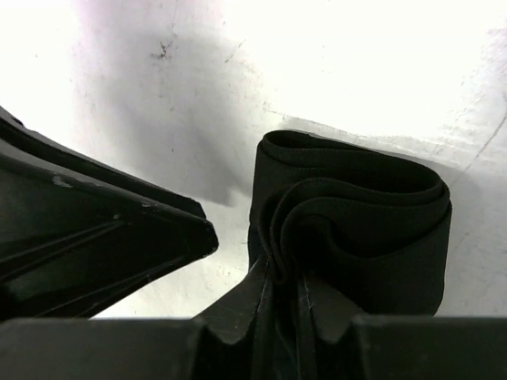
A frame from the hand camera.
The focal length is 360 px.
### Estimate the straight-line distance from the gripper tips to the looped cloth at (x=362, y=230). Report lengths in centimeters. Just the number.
4.5

